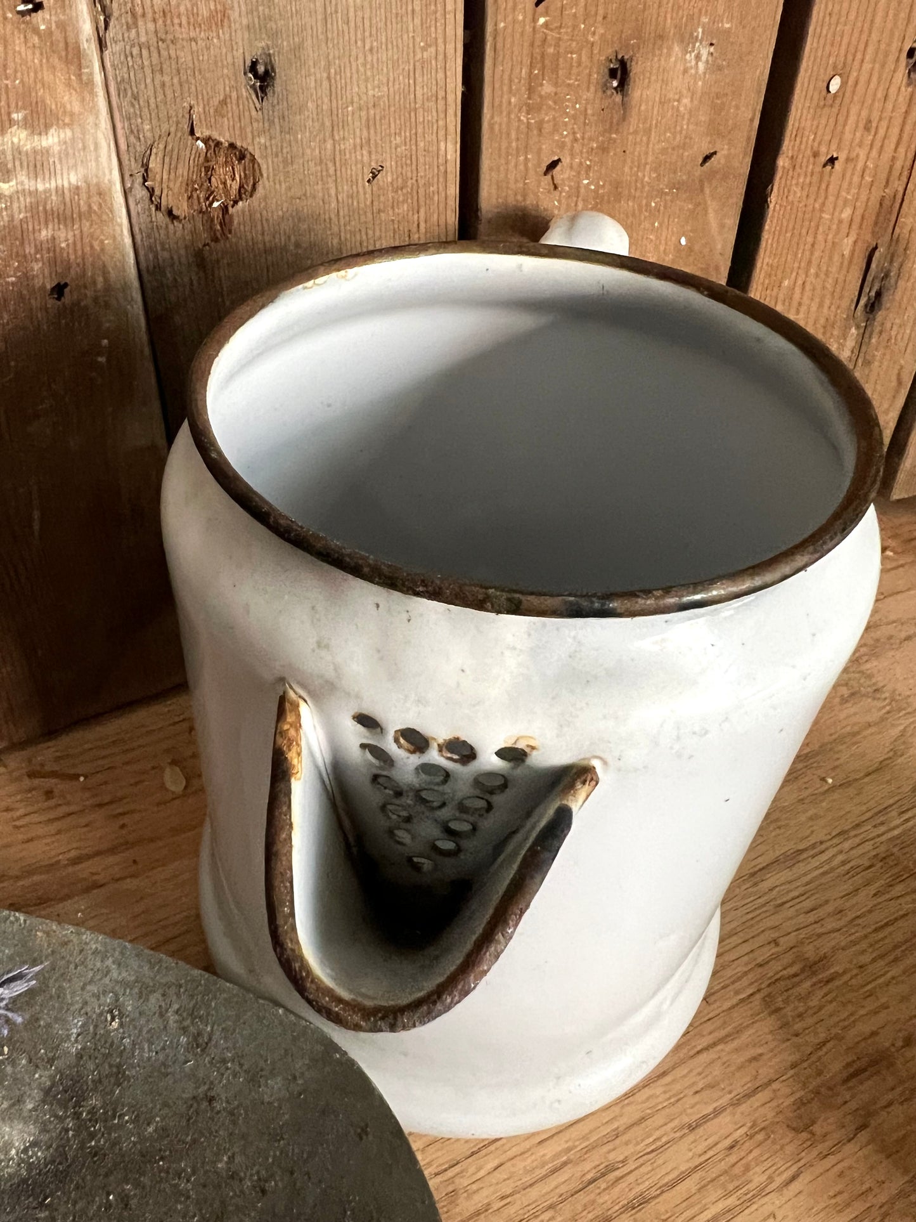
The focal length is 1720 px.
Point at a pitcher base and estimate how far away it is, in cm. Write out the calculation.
Pixel: (497, 1099)
Endpoints: (215, 967), (648, 1073)
Apparent span = sqrt((648 - 215)^2 + (1073 - 967)^2) = 446 px
Physical span: about 9.8 cm
Distance from the camera = focal length * physical span / apparent span = 1720 * 9.8 / 446 = 37.8 cm
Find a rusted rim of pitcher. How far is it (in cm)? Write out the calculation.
Pixel: (535, 598)
Endpoints: (193, 436), (877, 475)
Apparent span = sqrt((877 - 193)^2 + (475 - 436)^2) = 685 px
Physical span: about 11.5 cm
Distance from the camera = focal length * physical span / apparent span = 1720 * 11.5 / 685 = 28.9 cm
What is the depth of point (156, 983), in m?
0.372
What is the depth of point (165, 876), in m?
0.419
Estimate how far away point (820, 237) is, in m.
0.475
